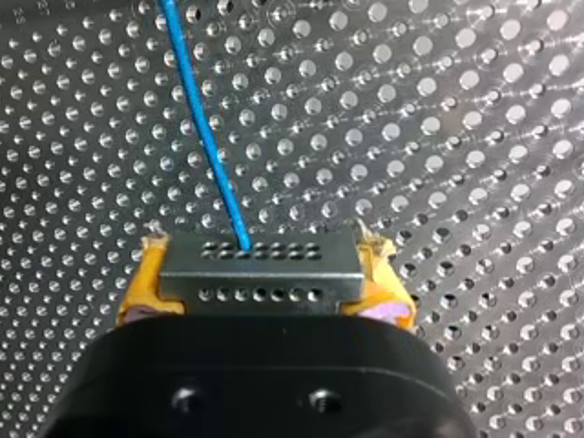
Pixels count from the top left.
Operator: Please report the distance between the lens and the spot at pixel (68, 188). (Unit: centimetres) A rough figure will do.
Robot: The depth is 40 centimetres.
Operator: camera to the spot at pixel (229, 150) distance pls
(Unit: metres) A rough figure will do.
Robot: The camera is 0.35 metres from the spot at pixel (229, 150).
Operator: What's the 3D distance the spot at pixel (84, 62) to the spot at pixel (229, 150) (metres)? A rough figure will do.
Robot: Looks like 0.12 metres.
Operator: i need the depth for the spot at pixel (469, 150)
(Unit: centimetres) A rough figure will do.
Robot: I'd estimate 31 centimetres.
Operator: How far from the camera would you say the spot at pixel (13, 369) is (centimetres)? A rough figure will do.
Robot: About 47 centimetres.
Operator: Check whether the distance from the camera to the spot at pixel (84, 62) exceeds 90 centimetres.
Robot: no
